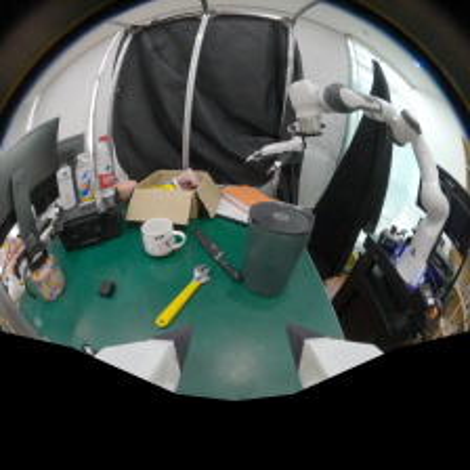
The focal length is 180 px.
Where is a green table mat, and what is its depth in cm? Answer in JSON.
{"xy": [126, 315], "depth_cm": 31.9}
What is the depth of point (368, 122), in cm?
75.9
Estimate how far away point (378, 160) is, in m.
0.813
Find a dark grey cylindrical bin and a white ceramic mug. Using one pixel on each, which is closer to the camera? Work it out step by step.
Dark grey cylindrical bin: at (278, 248), depth ≈ 33.1 cm
White ceramic mug: at (160, 238), depth ≈ 44.2 cm
Compare the depths: 33.1 < 44.2
Closer: dark grey cylindrical bin
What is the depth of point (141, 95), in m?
0.680
